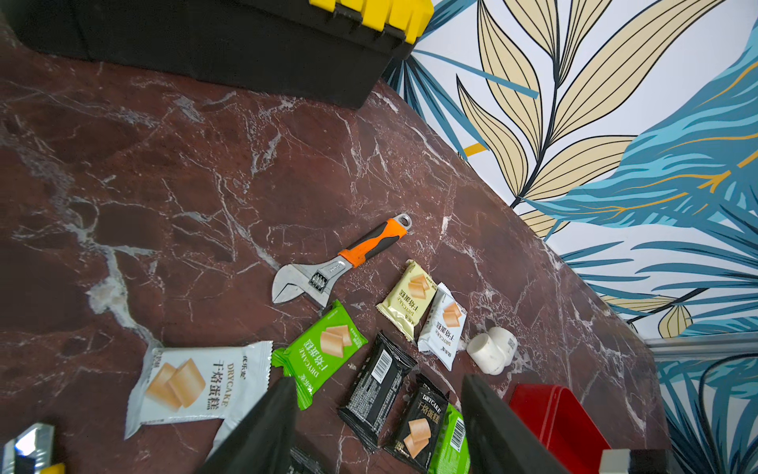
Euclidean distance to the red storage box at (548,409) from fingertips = 33 centimeters
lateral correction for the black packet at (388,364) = 1 centimeter right
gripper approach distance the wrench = 15 centimeters
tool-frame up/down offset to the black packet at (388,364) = 14 centimeters down
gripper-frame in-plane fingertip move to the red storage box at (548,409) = 20 centimeters right and 22 centimeters down
